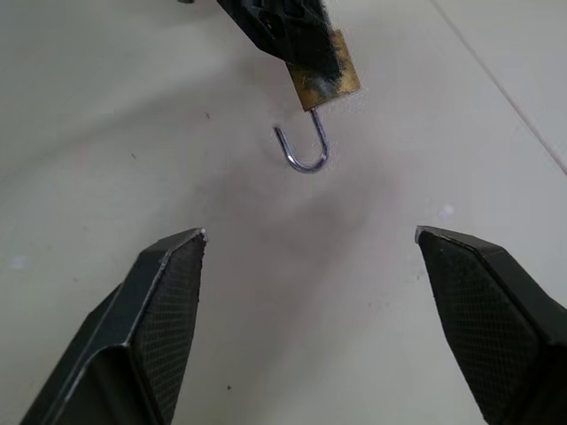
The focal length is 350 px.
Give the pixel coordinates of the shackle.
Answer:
[304,145]

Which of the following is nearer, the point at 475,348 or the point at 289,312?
the point at 475,348

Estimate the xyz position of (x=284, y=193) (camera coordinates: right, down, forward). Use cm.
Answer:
(0.3, -0.8, 15.7)

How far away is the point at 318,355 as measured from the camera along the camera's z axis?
0.132m

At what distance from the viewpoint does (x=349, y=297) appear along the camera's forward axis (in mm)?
147

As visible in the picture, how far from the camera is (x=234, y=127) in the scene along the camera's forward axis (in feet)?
0.525

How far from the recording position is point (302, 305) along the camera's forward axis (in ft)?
0.465

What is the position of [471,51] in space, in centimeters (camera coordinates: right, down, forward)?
(12.2, -10.2, 22.0)

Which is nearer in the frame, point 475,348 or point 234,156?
point 475,348

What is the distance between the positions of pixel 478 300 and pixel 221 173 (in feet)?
0.366

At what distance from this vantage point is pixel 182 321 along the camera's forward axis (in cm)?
7.8

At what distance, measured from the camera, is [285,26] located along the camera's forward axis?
0.387 ft

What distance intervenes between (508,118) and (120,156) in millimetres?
221

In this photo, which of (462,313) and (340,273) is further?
(340,273)

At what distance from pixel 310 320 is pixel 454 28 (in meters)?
0.206

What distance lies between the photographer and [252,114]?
0.162 m

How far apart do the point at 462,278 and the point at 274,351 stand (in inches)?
2.95

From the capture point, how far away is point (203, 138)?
15.7 cm
